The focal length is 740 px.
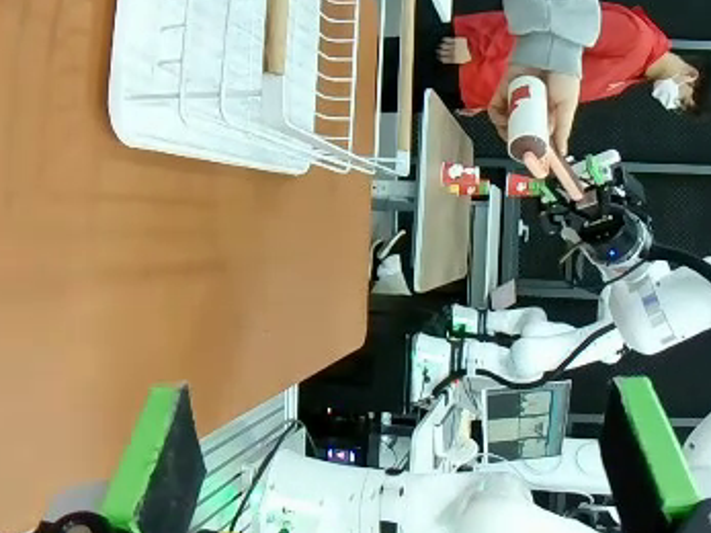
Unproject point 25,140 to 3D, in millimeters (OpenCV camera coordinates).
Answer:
(-199, -72, 413)

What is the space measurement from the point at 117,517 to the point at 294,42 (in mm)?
793

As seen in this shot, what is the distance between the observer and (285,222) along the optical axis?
862 mm

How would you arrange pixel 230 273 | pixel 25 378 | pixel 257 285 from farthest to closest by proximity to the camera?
pixel 257 285
pixel 230 273
pixel 25 378

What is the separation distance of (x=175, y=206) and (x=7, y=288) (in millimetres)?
218

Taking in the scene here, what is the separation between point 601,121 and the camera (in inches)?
110.54

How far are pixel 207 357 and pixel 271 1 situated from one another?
35.4cm

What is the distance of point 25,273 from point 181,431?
0.333 meters

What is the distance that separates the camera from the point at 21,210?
41.4 cm

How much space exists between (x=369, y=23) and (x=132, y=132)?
78.6 centimetres

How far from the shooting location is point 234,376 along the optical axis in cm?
74.2

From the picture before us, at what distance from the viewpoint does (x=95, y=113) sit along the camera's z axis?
48.4cm

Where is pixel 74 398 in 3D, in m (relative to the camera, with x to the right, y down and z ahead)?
(-0.189, 0.092, 0.475)

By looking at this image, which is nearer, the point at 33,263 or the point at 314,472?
the point at 33,263

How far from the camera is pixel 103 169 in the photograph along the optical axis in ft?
1.633

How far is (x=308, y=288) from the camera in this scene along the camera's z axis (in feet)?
3.160

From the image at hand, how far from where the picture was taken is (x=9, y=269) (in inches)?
16.03

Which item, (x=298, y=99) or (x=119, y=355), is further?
(x=298, y=99)

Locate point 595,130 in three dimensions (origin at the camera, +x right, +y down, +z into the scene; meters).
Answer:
(0.955, -0.534, 2.818)

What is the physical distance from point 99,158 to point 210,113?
16.8cm

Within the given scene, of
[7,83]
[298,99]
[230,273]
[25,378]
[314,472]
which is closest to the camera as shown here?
[7,83]

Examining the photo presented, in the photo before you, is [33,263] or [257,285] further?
[257,285]

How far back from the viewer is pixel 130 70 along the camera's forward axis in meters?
0.514
